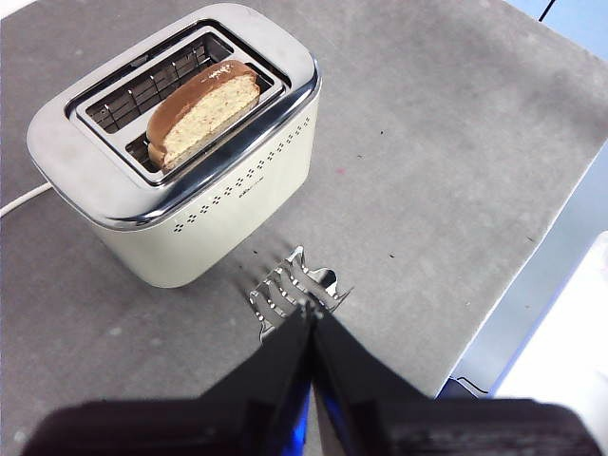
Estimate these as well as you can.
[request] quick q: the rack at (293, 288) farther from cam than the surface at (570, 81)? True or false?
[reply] false
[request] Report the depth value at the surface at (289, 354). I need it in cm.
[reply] approx. 9.6 centimetres
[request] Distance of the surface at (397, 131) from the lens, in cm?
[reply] approx. 61.6 centimetres
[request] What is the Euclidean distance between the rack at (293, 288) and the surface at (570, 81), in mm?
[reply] approx. 554 millimetres
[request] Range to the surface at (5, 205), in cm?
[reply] approx. 52.4 centimetres
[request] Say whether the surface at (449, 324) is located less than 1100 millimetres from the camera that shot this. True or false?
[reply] true
